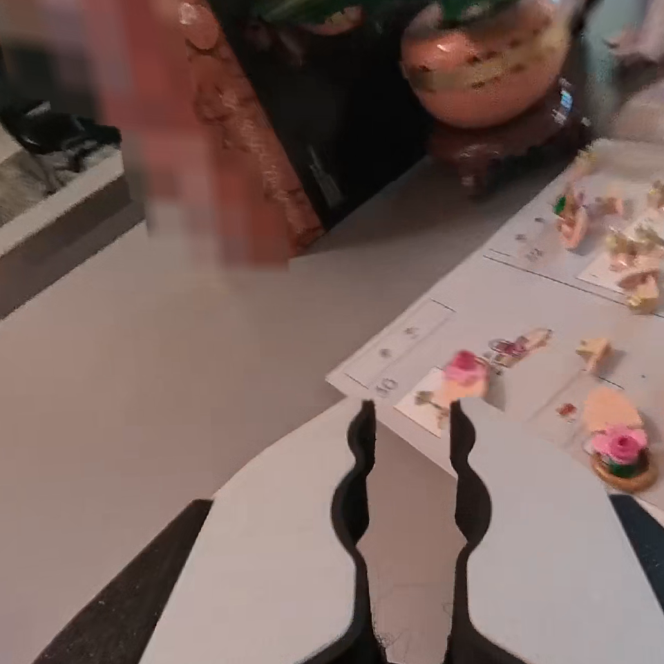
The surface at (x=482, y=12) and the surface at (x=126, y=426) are 24.1 centimeters apart.
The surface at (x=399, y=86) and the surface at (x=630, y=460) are 26.1 centimeters apart.
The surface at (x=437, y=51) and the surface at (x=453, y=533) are 21.7 centimeters apart.
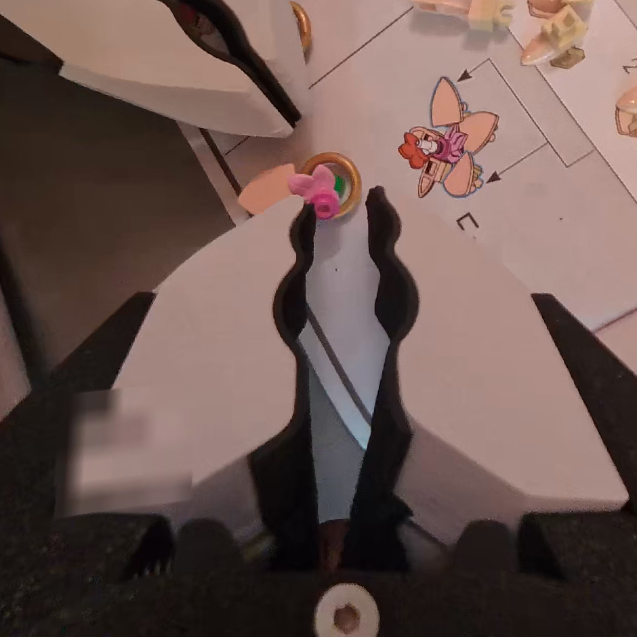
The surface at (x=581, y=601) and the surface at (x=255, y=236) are 7.9 centimeters apart.
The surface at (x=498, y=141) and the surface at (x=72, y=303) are 15.2 centimeters apart.
